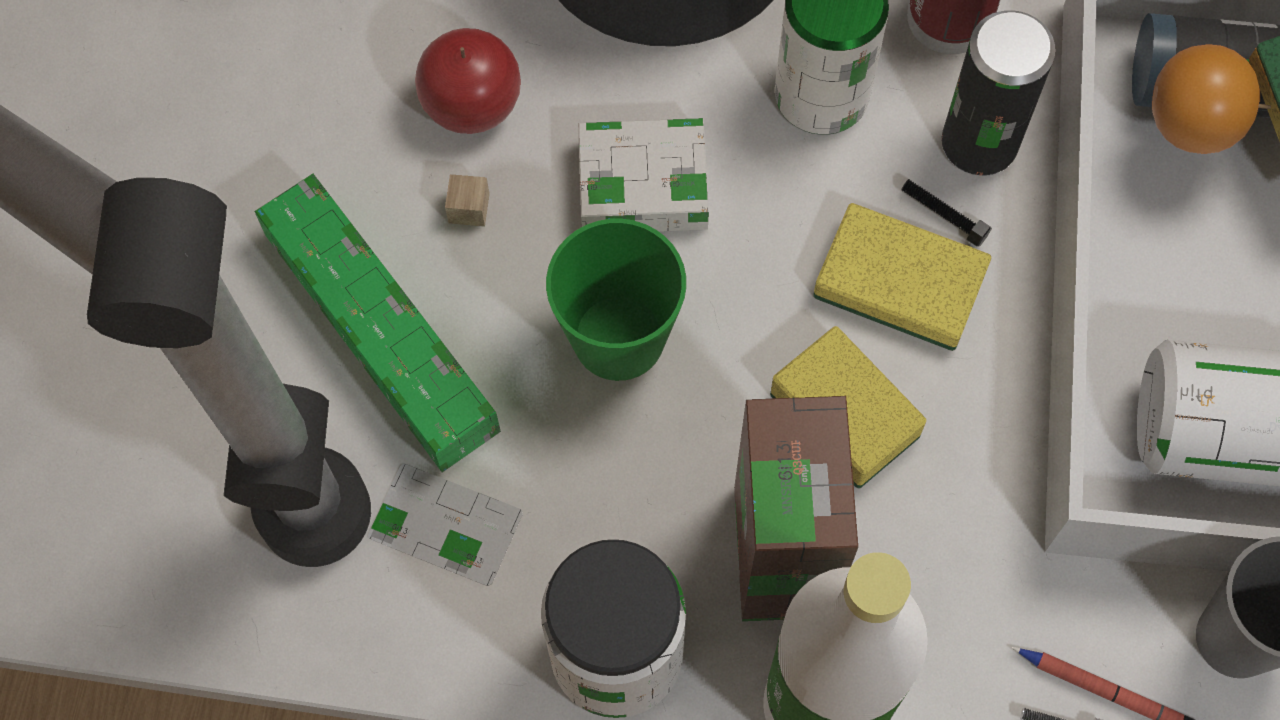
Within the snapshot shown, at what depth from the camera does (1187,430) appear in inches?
45.32

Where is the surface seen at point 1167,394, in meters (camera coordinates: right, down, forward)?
(0.320, 0.021, 1.155)

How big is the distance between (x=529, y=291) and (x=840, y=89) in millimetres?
245

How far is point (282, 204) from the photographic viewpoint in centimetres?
125.2

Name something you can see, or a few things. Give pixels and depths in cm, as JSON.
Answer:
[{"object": "cup", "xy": [1253, 611], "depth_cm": 118.6}, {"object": "sponge", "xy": [868, 400], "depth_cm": 120.7}]

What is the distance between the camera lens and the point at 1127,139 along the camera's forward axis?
51.38 inches

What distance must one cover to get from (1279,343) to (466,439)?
535mm

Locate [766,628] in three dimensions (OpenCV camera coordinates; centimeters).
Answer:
(7.9, 16.7, 118.9)

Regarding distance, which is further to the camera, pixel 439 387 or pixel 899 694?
pixel 439 387

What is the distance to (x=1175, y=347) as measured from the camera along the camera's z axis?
1.17 meters

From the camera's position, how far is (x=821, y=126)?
4.251 feet

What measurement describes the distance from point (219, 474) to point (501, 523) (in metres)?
0.19

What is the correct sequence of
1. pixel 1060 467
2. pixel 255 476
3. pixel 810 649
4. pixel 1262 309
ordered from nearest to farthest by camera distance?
pixel 810 649 < pixel 255 476 < pixel 1060 467 < pixel 1262 309

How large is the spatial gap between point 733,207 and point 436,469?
10.58 inches

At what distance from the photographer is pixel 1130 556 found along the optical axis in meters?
1.19

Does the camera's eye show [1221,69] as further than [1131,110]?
No

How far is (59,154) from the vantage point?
89.4 cm

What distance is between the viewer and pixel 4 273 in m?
1.28
